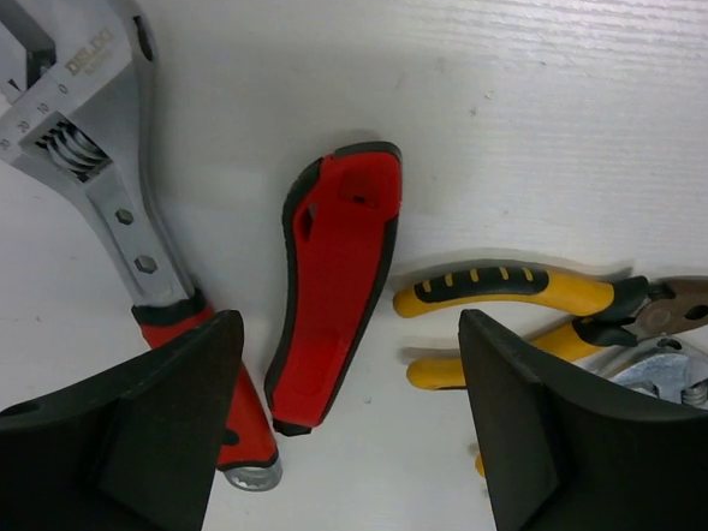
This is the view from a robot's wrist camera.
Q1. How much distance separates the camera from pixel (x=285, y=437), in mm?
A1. roughly 246 mm

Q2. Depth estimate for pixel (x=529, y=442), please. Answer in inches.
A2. roughly 3.3 in

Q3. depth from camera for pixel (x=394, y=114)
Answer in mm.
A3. roughly 153 mm

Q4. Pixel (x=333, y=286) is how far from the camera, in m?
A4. roughly 0.168 m

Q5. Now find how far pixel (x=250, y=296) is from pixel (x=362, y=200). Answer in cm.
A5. roughly 7.3 cm

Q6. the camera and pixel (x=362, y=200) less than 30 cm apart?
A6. yes

